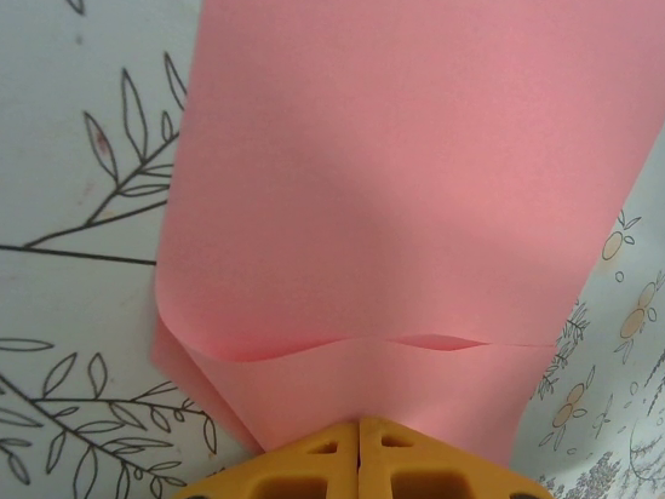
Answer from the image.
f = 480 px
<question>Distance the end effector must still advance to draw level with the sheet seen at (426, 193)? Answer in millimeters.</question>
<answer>7</answer>
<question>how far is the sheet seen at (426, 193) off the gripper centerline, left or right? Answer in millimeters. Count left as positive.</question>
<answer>-11</answer>
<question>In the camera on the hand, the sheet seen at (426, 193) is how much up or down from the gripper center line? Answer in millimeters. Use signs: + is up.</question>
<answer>48</answer>
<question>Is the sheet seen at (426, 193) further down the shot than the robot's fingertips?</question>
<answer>no</answer>
